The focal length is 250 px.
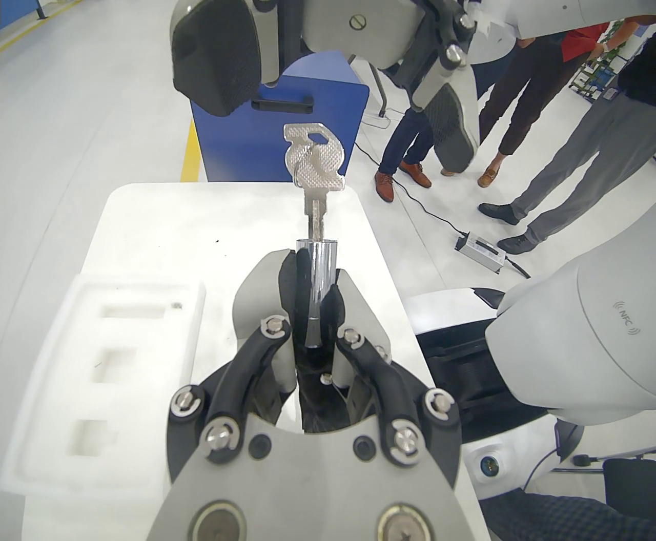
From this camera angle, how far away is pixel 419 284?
1332 mm

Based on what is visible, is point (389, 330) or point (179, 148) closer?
point (389, 330)

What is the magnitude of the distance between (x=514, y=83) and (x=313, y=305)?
84.14 inches

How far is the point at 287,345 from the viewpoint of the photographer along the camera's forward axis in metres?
0.081

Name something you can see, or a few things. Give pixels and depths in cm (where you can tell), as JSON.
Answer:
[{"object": "silver key", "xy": [313, 159], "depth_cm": 11.2}, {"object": "blue cabinet", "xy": [280, 134]}]

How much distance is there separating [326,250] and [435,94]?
94mm

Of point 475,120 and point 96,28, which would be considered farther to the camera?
point 96,28

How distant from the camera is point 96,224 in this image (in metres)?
1.179

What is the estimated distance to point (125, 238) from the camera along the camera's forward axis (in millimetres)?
483

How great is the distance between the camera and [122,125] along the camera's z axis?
1638 millimetres

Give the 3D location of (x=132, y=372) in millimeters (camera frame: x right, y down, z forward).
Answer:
(-252, 136, 329)

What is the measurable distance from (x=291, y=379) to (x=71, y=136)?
2364 mm

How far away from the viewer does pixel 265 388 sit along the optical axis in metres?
0.077

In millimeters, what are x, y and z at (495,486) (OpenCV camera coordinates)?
(445, 519, 551)

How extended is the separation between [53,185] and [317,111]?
1.637 m

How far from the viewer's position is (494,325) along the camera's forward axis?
0.429m

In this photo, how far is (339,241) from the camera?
566 mm
